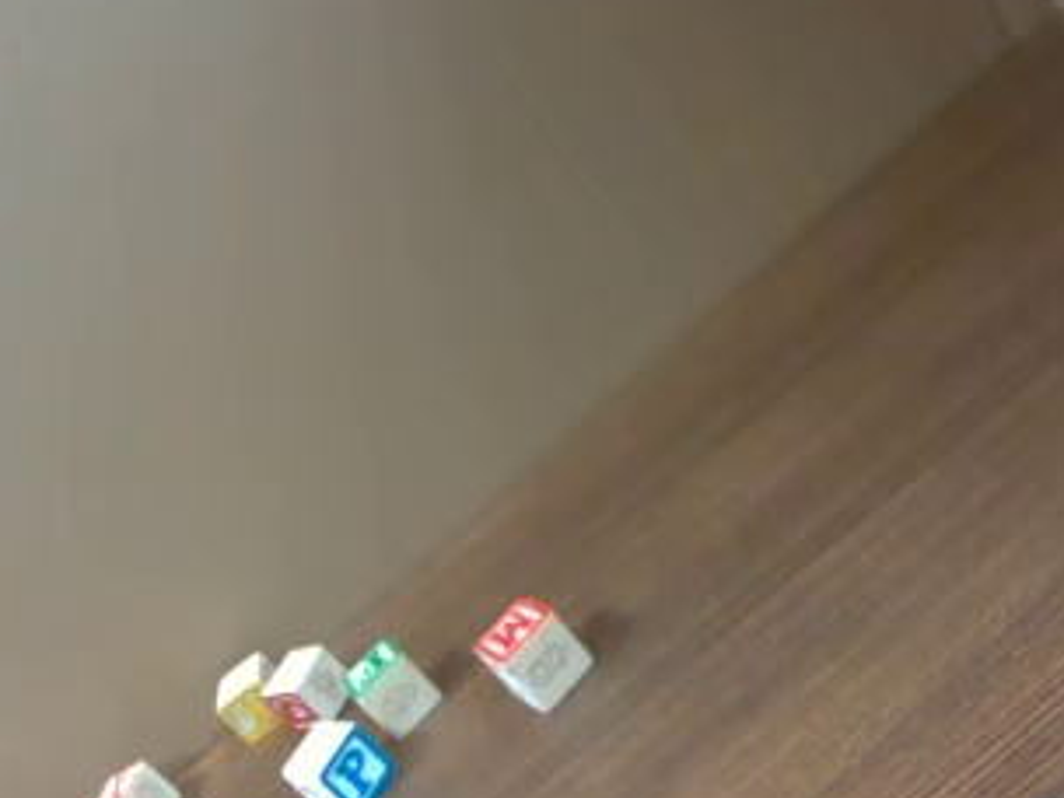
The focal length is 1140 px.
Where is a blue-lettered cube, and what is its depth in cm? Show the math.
Position in the image: (341, 768)
Edges: (301, 742), (379, 795)
Apparent size = sqrt((379 - 301)^2 + (795 - 742)^2) = 94 px
Physical size ≈ 4.1 cm
Depth = focal length * physical size / apparent size = 1140 * 4.1 / 94 = 49.7 cm
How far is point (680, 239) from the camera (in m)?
0.651
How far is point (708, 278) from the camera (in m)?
0.661
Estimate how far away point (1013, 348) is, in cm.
44.4
